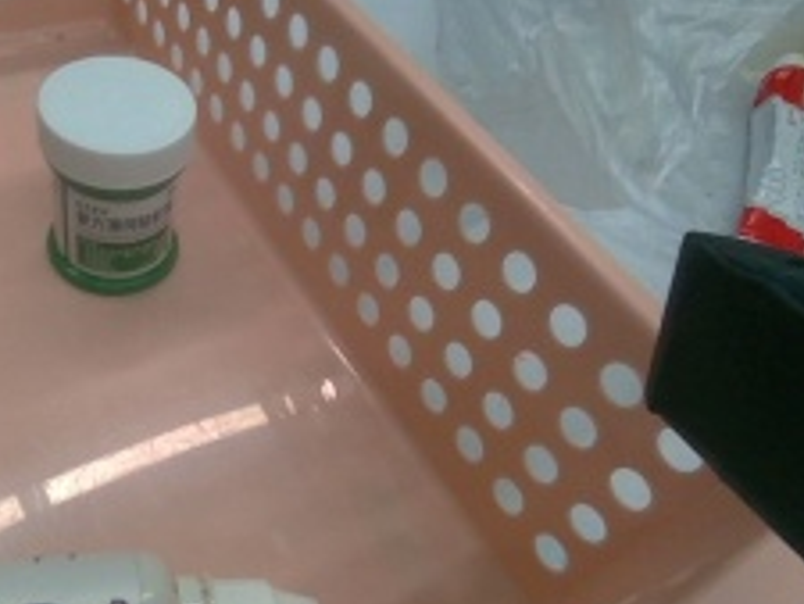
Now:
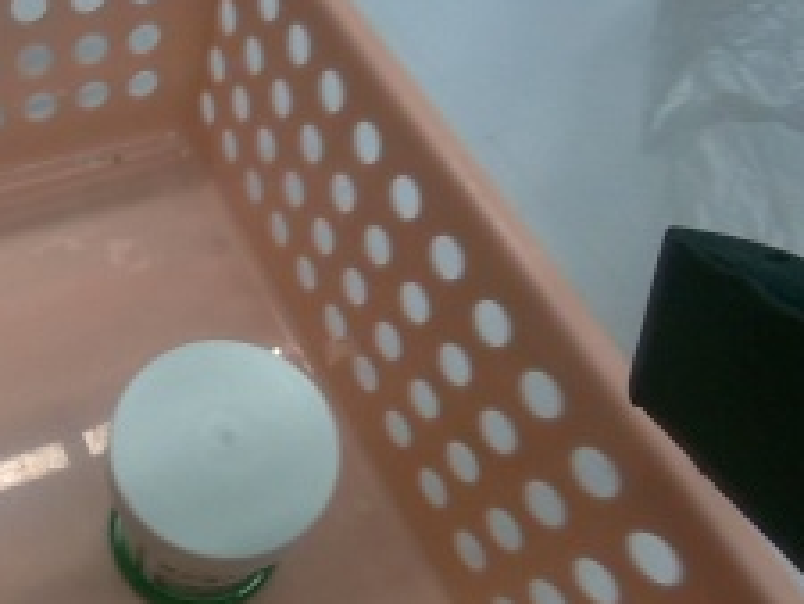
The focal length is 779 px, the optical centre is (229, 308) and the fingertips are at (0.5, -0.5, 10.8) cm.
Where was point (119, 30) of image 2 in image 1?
out of view
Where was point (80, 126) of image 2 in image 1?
[30, 7]
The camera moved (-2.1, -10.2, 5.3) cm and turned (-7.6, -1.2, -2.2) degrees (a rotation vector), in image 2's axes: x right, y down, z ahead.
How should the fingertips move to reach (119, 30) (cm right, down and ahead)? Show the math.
In image 1: out of view, so can't triangulate
Depth by eye ≈ 20.2 cm
Right of the camera = (x - centre x) × depth / focal length = (119 - 229) × 20.2 / 779 = -2.9 cm
Down from the camera = (y - centre y) × depth / focal length = (30 - 308) × 20.2 / 779 = -7.2 cm
From the fingertips = (right, down, depth) - fingertips = (-2.9, -7.2, 20.2) - (0.5, -0.5, 10.8) = (-3.4, -6.7, 9.4) cm
Would the fingertips close on that exact spot? no
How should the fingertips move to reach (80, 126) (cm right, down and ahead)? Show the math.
In image 1: (30, 7)
Lens distortion: small
Corrected for the turn = (30, 7) rotated by (7.6, 1.2, 2.2) degrees = (50, -125)
Shift in y = -125 - 126 = -251 px
Pixels from centre = -125 - 308 = -433 px
Depth = (focal length × move down - pixels from centre × move ahead) / shift = (779 × (-10.2) - (-433) × 5.3) / (-251) = (-7945.8 - (-2294.9)) / (-251) = -5650.9 / (-251) = 22.5 cm
Right of the camera = (x - centre x) × depth / focal length = (80 - 229) × 22.5 / 779 = -4.3 cm
Down from the camera = (y - centre y) × depth / focal length = (126 - 308) × 22.5 / 779 = -5.3 cm
From the fingertips = (right, down, depth) - fingertips = (-4.3, -5.3, 22.5) - (0.5, -0.5, 10.8) = (-4.8, -4.8, 11.7) cm
Would the fingertips close on that exact spot? no
